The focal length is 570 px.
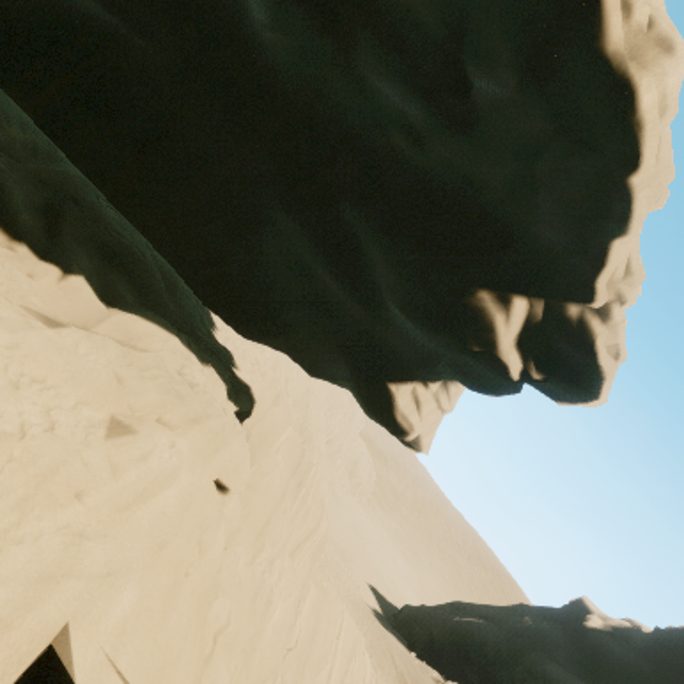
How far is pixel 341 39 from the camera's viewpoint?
8.64m

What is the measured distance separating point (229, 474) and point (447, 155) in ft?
20.9

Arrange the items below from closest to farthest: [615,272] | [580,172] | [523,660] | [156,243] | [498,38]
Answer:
[498,38] → [580,172] → [615,272] → [156,243] → [523,660]

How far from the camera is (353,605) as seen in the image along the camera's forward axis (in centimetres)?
3589

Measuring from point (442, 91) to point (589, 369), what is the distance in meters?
6.51

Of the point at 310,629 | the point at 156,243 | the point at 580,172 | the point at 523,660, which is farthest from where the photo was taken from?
the point at 523,660

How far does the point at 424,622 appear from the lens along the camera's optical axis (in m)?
43.3

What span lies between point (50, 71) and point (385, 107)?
533 cm

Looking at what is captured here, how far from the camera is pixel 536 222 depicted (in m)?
9.33

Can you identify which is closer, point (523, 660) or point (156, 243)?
point (156, 243)

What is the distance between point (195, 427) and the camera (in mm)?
9430

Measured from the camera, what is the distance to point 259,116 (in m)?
10.3

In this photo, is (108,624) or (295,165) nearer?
(108,624)

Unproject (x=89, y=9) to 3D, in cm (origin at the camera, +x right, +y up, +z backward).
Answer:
(-364, 483, -995)

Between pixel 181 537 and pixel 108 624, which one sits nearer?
pixel 108 624

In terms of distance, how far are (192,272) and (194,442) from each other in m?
5.29

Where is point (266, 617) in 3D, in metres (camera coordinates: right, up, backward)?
(-2.00, -7.44, -14.72)

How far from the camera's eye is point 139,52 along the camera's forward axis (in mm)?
10184

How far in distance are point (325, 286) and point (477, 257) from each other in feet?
11.9

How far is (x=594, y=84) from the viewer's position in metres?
7.02

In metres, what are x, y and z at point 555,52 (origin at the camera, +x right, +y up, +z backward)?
(2.56, 3.35, -6.96)

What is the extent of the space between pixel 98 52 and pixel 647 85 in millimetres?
8276

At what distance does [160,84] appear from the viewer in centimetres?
1043
